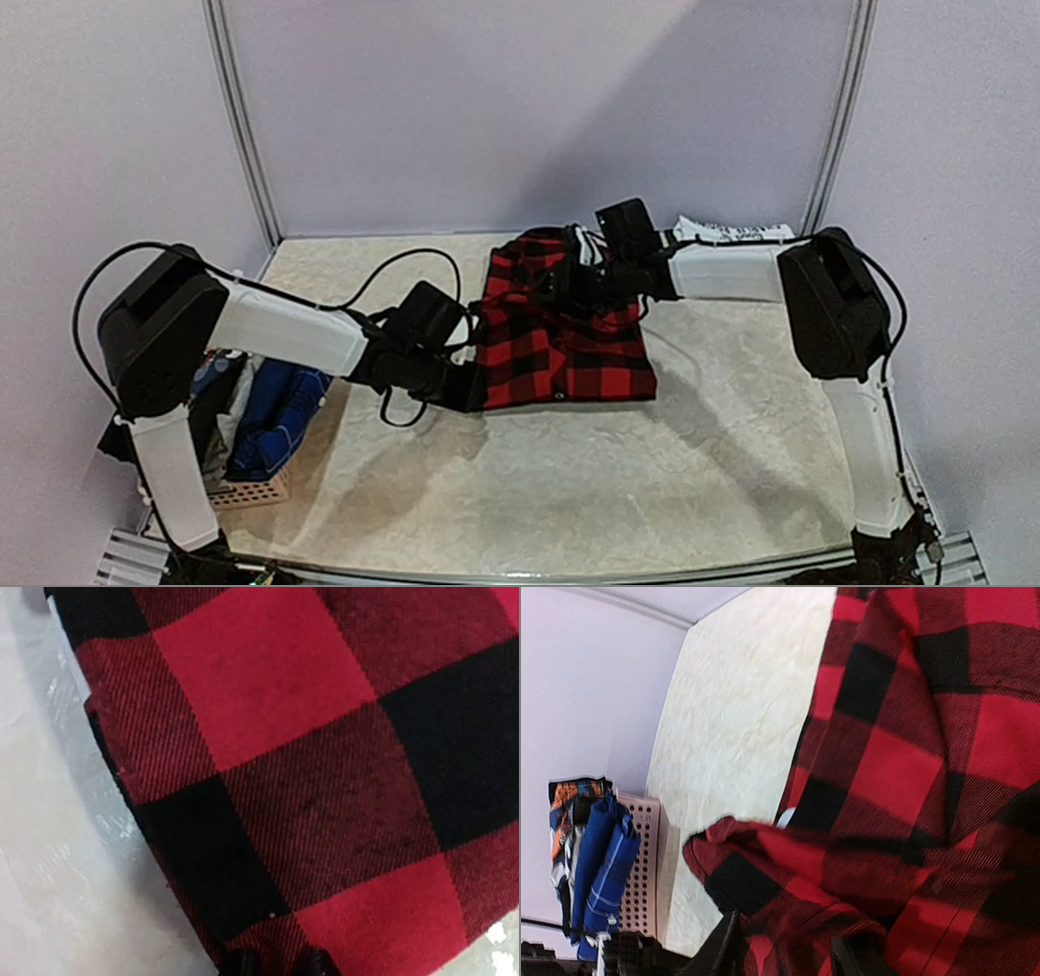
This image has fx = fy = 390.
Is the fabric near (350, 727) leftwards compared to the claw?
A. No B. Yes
A
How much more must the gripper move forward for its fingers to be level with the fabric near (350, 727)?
0.018 m
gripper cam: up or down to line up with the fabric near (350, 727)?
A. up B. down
A
